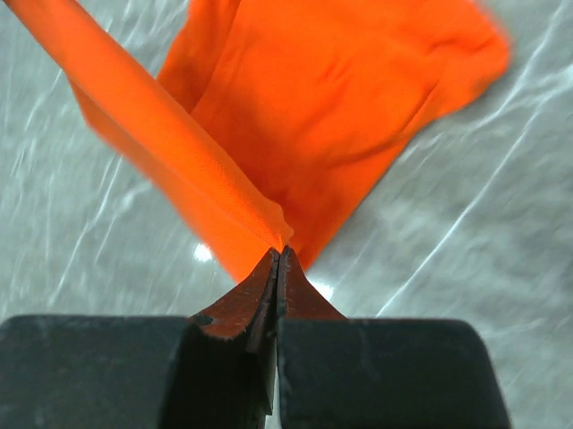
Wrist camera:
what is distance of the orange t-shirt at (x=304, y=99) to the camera About 10.8 inches
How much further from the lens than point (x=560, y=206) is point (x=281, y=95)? About 1.9 inches
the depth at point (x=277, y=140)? About 11.2 inches
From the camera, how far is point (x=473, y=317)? About 9.9 inches
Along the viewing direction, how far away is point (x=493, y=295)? About 9.7 inches
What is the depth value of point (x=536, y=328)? About 9.4 inches
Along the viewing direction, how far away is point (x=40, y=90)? About 15.3 inches
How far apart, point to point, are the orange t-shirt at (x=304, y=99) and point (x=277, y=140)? About 1.5 inches
